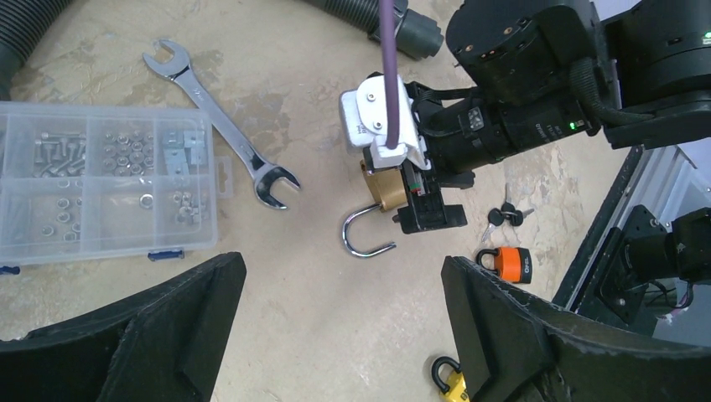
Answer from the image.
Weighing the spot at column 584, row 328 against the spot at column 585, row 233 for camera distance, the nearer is the spot at column 584, row 328.
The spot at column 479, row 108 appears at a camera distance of 27cm.
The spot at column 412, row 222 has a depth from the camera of 28cm.
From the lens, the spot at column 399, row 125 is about 22cm away.
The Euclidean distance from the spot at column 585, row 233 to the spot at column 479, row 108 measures 40cm.
